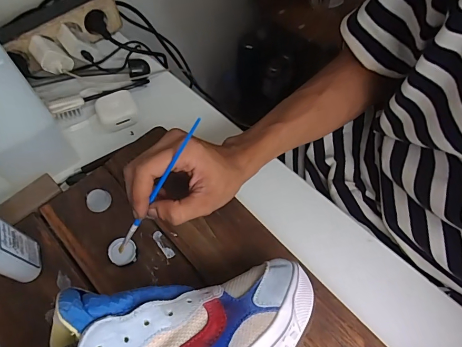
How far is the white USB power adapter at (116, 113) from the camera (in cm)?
48.2
